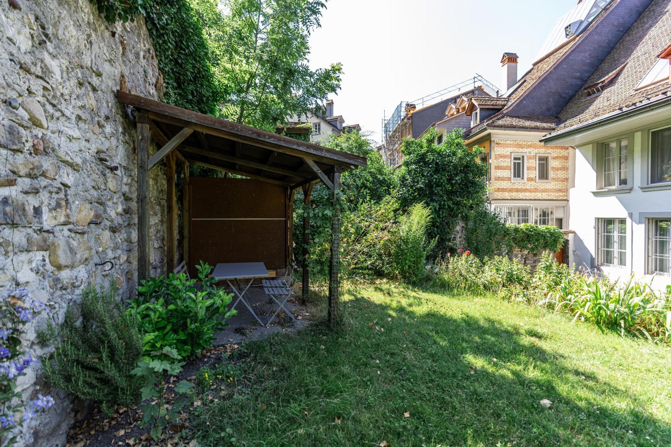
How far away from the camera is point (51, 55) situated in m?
2.17

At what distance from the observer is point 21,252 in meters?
1.85

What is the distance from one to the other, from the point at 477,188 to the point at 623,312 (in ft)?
19.4

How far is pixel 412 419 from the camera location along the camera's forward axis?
2600mm

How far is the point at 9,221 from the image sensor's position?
5.80ft

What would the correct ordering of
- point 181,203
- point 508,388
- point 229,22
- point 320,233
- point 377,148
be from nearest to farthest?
point 508,388, point 320,233, point 181,203, point 229,22, point 377,148

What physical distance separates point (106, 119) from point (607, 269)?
11.9 meters

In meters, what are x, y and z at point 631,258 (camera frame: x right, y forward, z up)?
(7.64, 8.12, -0.89)

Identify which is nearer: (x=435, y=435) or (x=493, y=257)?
(x=435, y=435)

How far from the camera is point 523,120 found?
13047mm

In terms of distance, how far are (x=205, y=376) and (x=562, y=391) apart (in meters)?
3.43

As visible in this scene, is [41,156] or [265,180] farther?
[265,180]

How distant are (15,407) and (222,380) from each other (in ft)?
5.50

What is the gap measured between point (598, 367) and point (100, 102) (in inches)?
232

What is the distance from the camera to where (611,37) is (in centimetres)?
1309

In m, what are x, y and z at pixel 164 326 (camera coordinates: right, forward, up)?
(-1.56, 2.87, -0.94)

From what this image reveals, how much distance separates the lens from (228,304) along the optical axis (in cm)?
548

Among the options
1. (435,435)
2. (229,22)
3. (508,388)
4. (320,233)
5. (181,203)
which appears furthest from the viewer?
(229,22)

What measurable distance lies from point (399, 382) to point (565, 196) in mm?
14122

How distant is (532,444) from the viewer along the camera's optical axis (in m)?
2.37

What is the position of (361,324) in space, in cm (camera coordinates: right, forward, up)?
(39, 470, -150)

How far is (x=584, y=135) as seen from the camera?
8477mm

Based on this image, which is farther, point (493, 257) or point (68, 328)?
point (493, 257)
